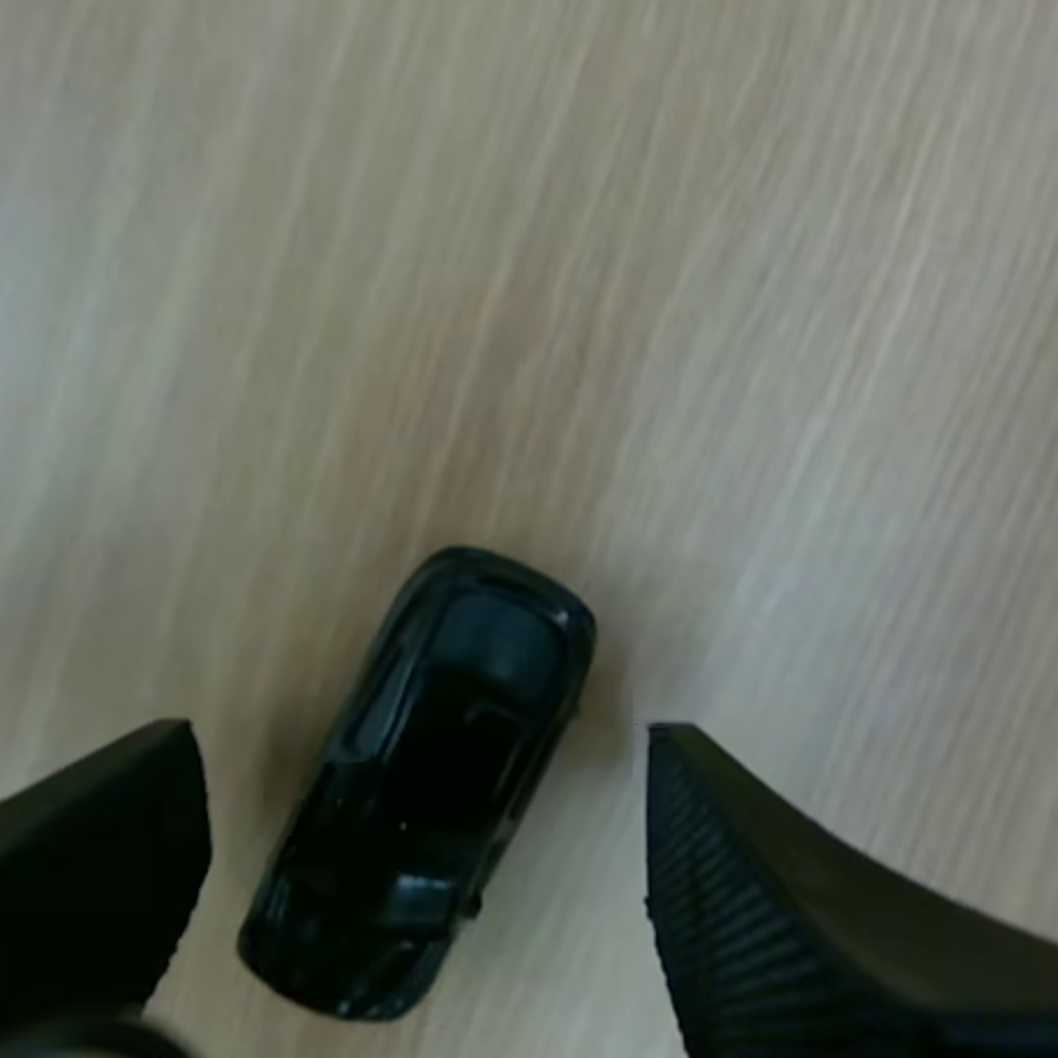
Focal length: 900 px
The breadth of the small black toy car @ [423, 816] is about 2.7cm.
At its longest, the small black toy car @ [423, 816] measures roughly 6.8cm.
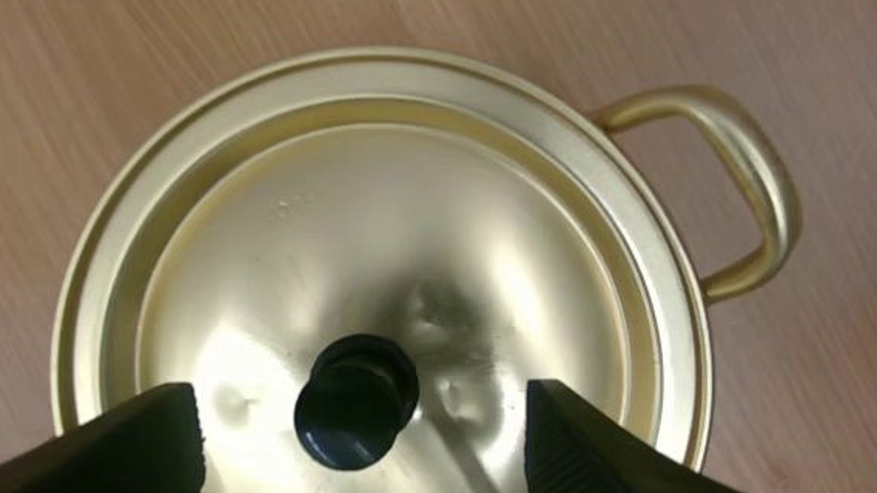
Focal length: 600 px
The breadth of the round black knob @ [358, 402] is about 2.3cm.
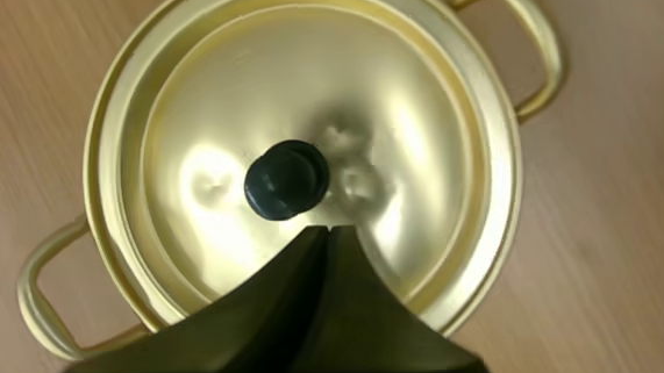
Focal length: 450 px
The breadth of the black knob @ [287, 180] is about 3.1cm.
